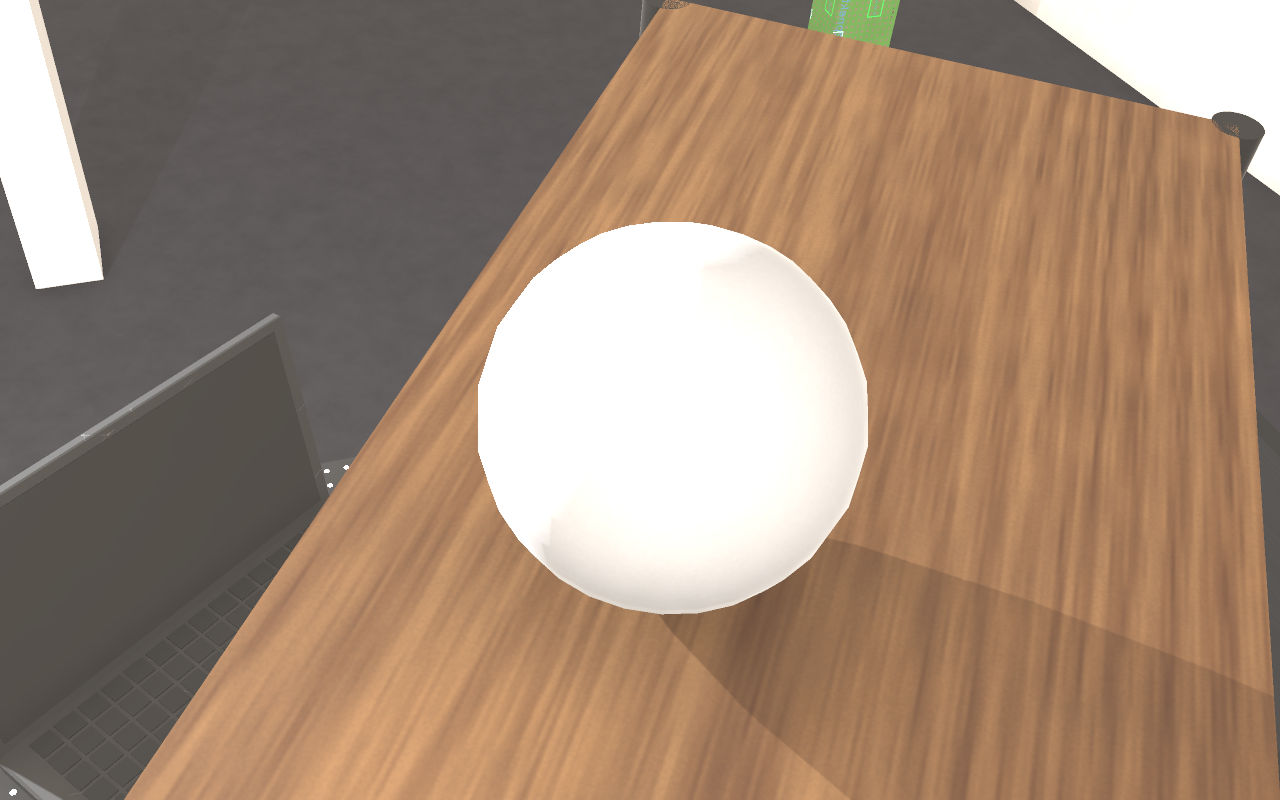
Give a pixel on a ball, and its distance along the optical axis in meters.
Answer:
(672, 417), 0.185 meters

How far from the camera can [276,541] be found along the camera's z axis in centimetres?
100.2

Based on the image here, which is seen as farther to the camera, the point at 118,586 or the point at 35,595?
the point at 118,586

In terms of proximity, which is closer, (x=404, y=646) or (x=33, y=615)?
(x=404, y=646)

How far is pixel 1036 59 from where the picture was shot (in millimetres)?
3487

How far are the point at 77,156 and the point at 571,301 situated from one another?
8.366ft

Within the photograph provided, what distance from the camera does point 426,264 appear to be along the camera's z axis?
8.628ft

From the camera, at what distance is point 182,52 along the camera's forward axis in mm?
3151

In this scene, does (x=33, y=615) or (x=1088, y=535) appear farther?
(x=33, y=615)

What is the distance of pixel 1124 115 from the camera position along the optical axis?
37.3cm

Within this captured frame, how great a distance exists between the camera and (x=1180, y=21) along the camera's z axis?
322.4 centimetres

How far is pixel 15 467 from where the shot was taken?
214.9 cm

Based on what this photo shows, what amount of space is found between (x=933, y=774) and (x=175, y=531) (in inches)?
31.42

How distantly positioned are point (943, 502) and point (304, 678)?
12.7 cm

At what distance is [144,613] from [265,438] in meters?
0.151

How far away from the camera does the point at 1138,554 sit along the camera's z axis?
24.9 cm

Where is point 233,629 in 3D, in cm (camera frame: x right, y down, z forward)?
(-30.1, 17.0, 94.2)

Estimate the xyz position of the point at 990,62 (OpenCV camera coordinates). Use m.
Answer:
(0.952, -0.916, 3.454)
